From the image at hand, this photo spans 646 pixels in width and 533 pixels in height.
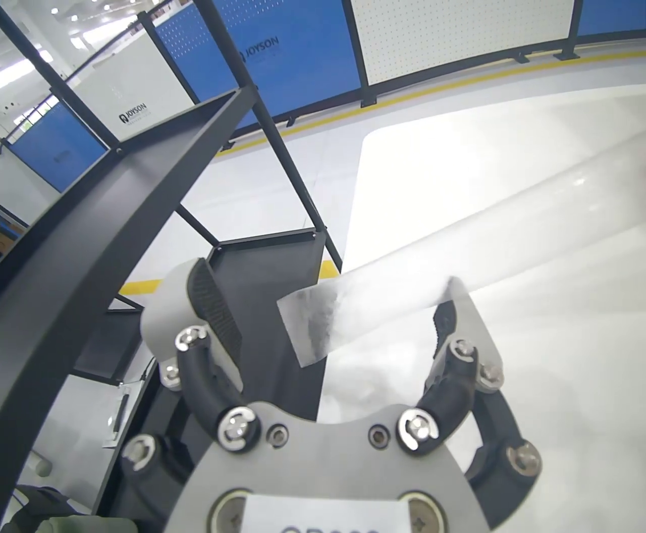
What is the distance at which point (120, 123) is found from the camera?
2296 millimetres

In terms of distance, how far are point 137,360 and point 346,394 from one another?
1453mm

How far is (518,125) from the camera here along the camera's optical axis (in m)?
0.279

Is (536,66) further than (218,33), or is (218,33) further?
(536,66)

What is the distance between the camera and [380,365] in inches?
6.87

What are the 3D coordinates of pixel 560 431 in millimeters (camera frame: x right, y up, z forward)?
(129, -93, 122)

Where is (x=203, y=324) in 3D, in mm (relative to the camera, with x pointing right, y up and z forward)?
(-46, -21, 87)

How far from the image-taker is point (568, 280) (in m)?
0.165

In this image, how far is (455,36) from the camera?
1.565 metres

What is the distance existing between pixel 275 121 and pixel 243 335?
2.315 m

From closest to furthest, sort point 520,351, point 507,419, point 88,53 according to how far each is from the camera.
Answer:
1. point 507,419
2. point 520,351
3. point 88,53

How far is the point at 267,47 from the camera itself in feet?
5.758

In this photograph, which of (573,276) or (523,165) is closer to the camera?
(573,276)

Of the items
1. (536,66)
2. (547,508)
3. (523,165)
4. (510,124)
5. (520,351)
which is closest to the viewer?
(547,508)

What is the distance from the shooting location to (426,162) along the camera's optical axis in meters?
0.292

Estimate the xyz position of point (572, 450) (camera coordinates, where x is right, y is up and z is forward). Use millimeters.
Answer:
(133, -101, 115)

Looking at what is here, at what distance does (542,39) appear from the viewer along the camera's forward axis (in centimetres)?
146.3

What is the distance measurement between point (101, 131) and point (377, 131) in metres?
0.562

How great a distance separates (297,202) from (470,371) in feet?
4.857

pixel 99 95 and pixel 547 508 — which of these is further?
pixel 99 95

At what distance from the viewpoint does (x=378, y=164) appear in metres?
0.319

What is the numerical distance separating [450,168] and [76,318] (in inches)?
14.32

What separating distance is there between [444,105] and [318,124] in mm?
995
